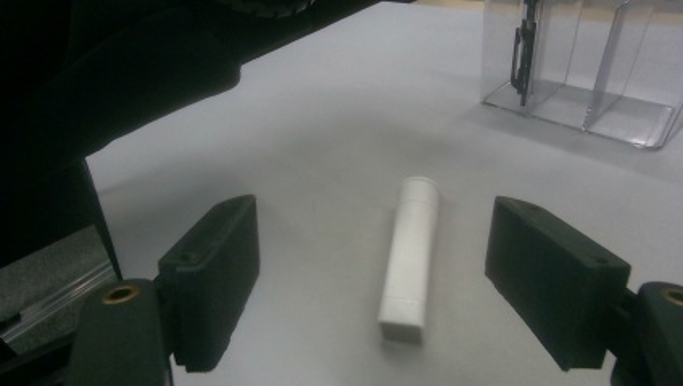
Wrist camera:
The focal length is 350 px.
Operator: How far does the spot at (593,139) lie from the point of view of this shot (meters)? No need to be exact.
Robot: Around 0.24 meters.
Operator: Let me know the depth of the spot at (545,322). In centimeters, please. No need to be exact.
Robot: 8 centimeters from the camera.
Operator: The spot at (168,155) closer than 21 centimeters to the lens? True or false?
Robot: False.
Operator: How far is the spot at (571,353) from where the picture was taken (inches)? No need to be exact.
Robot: The camera is 3 inches from the spot at (571,353).
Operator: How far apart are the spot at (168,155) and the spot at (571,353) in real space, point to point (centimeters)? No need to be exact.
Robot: Approximately 35 centimeters.
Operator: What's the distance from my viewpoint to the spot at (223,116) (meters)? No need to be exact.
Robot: Looks like 0.37 meters.
